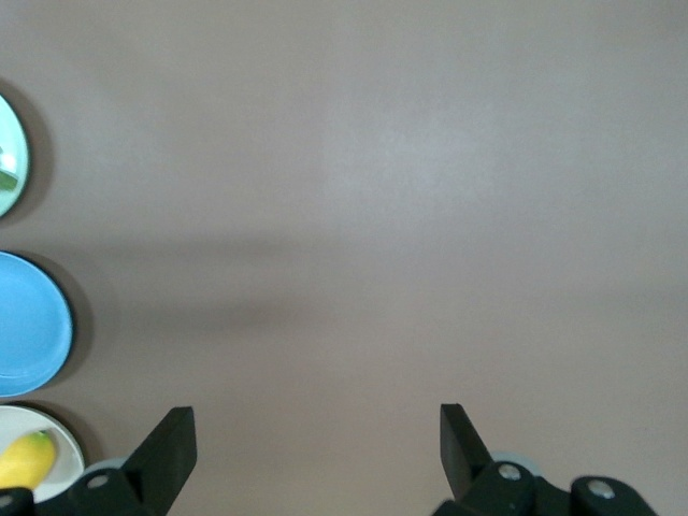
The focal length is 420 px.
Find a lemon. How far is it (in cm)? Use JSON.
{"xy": [27, 459], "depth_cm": 54.6}
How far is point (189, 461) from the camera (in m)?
0.145
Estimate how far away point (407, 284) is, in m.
0.563
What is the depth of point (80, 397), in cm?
58.1
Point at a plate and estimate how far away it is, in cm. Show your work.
Position in the image: (34, 309)
Endpoints: (36, 267), (36, 388)
Size in pixels = 388 − 267 = 121 px
Real size ≈ 16.5 cm
Depth = focal length × real size / size in pixels = 420 × 16.5 / 121 = 57.3 cm
